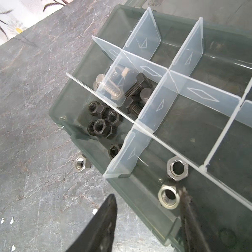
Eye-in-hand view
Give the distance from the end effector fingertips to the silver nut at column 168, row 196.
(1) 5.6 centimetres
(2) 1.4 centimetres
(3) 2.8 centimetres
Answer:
(1)
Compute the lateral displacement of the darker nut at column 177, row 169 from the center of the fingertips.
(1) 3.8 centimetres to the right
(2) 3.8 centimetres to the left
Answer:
(1)
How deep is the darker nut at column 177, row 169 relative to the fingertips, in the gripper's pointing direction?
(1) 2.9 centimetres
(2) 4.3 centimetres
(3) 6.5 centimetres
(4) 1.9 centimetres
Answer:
(3)
